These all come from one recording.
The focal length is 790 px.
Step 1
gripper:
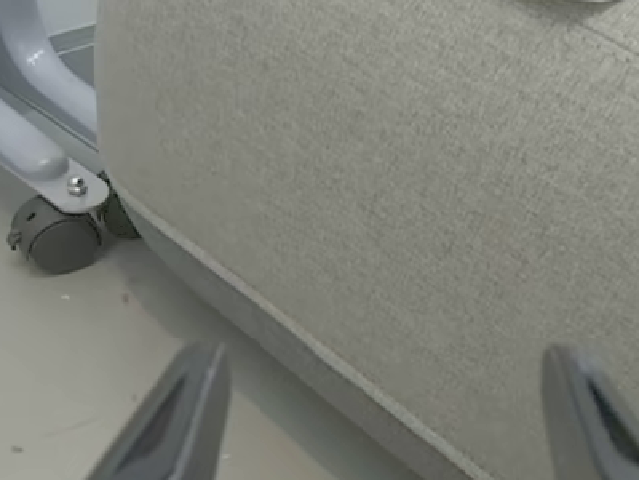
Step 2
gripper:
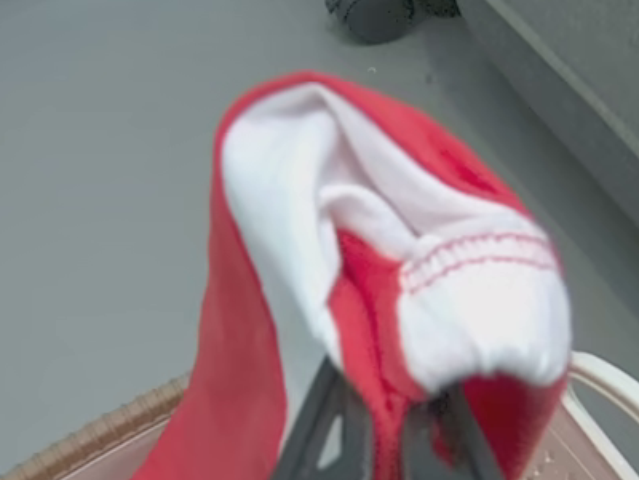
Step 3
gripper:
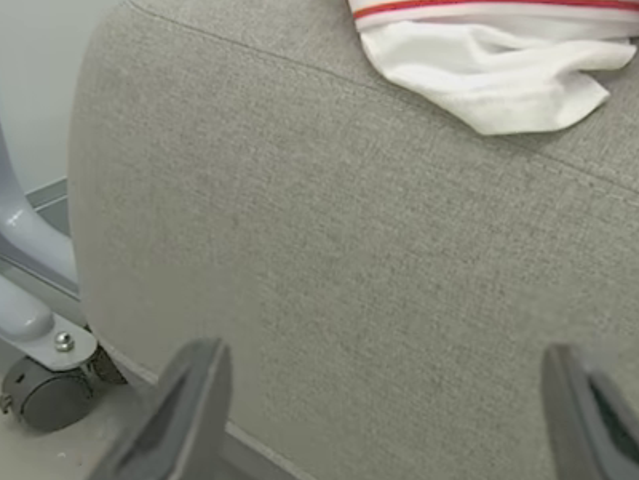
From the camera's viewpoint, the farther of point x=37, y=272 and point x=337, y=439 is point x=37, y=272.
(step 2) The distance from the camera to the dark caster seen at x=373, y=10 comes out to 575 mm.
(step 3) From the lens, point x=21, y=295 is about 600 mm away.
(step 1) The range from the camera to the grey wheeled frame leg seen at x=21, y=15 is 668 mm.
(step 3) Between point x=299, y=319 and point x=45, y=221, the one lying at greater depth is point x=45, y=221.
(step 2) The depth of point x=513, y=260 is 93 mm.
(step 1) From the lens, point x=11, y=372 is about 526 mm away.
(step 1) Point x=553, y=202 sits 299 mm from the camera.
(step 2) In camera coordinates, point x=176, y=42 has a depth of 594 mm.
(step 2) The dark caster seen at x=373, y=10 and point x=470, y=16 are 96 mm apart.
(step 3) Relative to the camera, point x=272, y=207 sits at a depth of 357 mm.
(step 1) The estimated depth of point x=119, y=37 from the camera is 454 mm.
